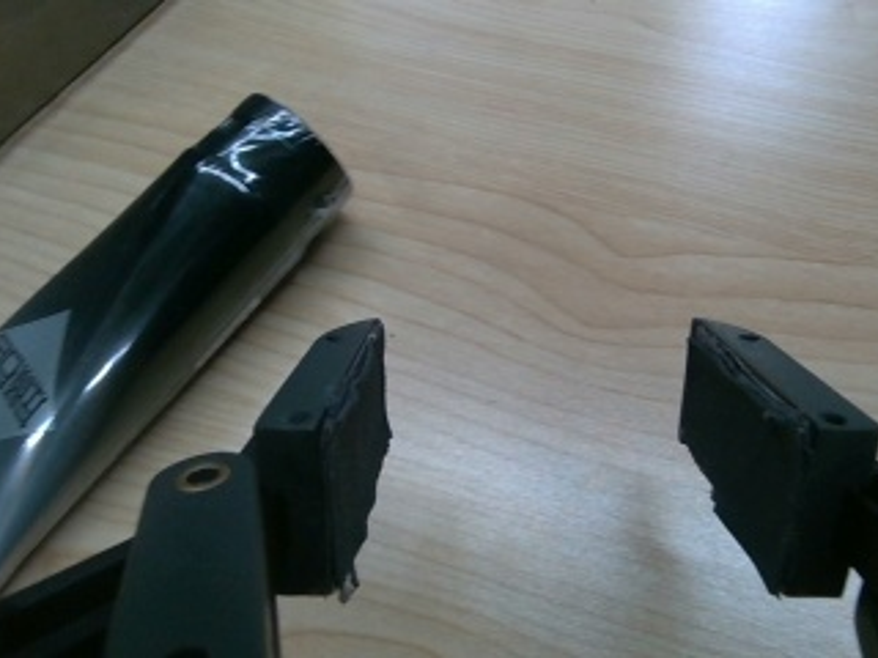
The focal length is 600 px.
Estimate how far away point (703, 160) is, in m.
0.184
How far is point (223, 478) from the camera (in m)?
0.066
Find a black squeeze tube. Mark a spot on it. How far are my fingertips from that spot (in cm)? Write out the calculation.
Where the fingertips would meet: pixel (531, 363), depth ≈ 11.2 cm
Black squeeze tube: pixel (23, 426), depth ≈ 13.2 cm
Ahead = object depth − fingertip depth = 13.2 − 11.2 = 2.0 cm
Right of the fingertips ≈ -11.2 cm
Down from the fingertips ≈ 1.5 cm
Total distance = √(ahead² + right² + down²) = √(2.0² + (-11.2)² + 1.5²) = 11.5 cm
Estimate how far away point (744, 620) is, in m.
0.120
